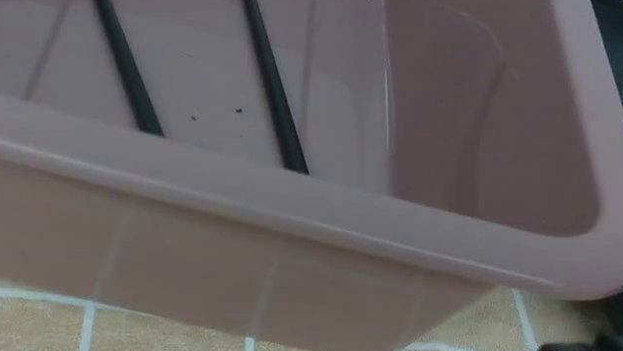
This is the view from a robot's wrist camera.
Say which is more distant from the camera: the spot at pixel <229, 183> or the spot at pixel <236, 119>. spot at pixel <236, 119>
does the spot at pixel <326, 33> exceed 200 millimeters in distance from the camera
Return a boolean. true
What depth does the camera see the spot at pixel <374, 107> at, in mm? Digits only. 363
